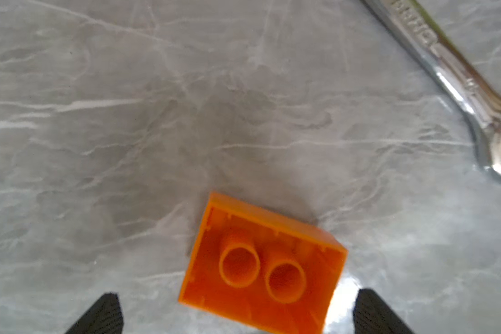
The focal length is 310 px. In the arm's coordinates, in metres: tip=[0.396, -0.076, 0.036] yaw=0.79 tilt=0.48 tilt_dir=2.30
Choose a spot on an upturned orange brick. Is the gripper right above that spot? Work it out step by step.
Upturned orange brick: pixel (261, 271)
Going straight down, the gripper lands at: (232, 303)
Error right in the picture: about 0.011 m
Error up in the picture: about 0.008 m
Picture right, in the arm's axes = (cos(yaw), sin(yaw)) = (cos(0.79), sin(0.79)) = (0.704, 0.710)
Picture up, in the arm's axes = (-sin(yaw), cos(yaw)) = (-0.710, 0.704)
Move = error right * picture right + error up * picture up = 0.011 * (0.704, 0.710) + 0.008 * (-0.710, 0.704) = (0.002, 0.013) m
Target = tip + move = (0.396, -0.076) + (0.002, 0.013) = (0.398, -0.063) m
Length of the move = sqrt(0.002^2 + 0.013^2) = 0.013 m
Lined up (within 0.02 m)? 0.013 < 0.02, so yes
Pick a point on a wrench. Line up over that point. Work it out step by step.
Wrench: pixel (404, 22)
Going straight down, the gripper lands at: (232, 303)
Error right in the picture: about 0.068 m
Error up in the picture: about 0.094 m
Picture right, in the arm's axes = (cos(yaw), sin(yaw)) = (cos(0.79), sin(0.79)) = (0.704, 0.710)
Picture up, in the arm's axes = (-sin(yaw), cos(yaw)) = (-0.710, 0.704)
Move = error right * picture right + error up * picture up = 0.068 * (0.704, 0.710) + 0.094 * (-0.710, 0.704) = (-0.019, 0.114) m
Target = tip + move = (0.396, -0.076) + (-0.019, 0.114) = (0.377, 0.038) m
Length of the move = sqrt((-0.019)^2 + 0.114^2) = 0.116 m
Lined up already (within 0.02 m)? 0.116 >= 0.02, so no
